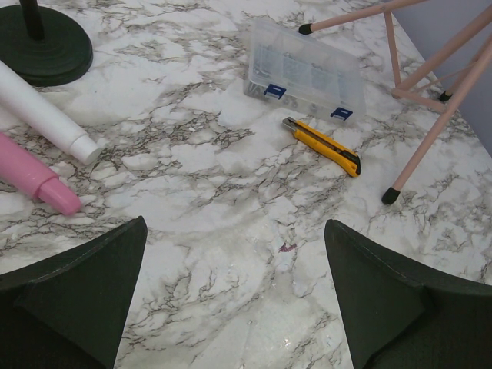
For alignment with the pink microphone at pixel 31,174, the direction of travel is left.
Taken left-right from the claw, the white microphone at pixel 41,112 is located 206 mm to the left.
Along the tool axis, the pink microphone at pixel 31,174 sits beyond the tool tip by 110 mm.
